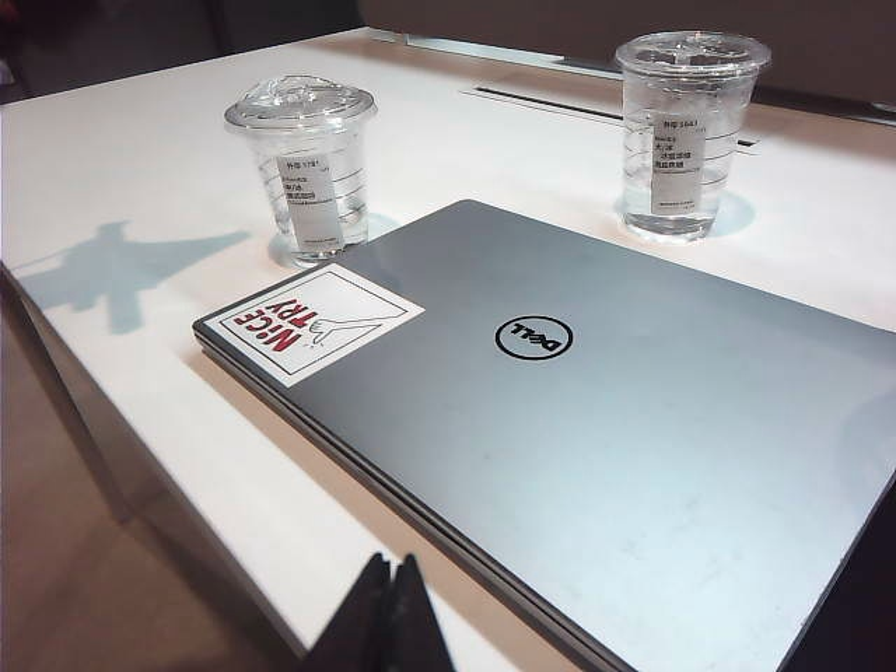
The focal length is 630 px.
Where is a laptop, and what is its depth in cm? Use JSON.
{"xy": [646, 441], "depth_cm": 26.3}
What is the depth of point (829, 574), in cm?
21.0
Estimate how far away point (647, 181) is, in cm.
43.7
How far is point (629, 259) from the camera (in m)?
0.388
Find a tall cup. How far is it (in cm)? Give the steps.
Position in the image: (689, 80)
Edge pixels: (693, 31), (693, 240)
Apparent size = 240 − 31 = 209 px
Actual size ≈ 13.8 cm
Distance = focal length × actual size / apparent size = 630 × 13.8 / 209 = 41.6 cm
